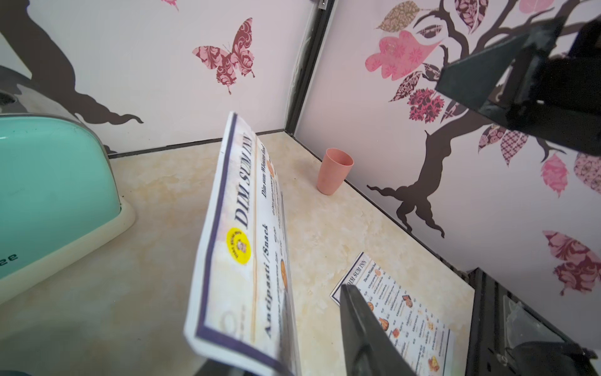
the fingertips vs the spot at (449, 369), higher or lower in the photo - higher
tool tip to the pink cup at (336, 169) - 438 mm
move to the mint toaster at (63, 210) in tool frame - 281 mm to the left, then 53 mm down, then 143 mm forward
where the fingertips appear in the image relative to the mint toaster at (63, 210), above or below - below
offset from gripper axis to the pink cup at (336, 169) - 85 mm to the right, then 122 mm down
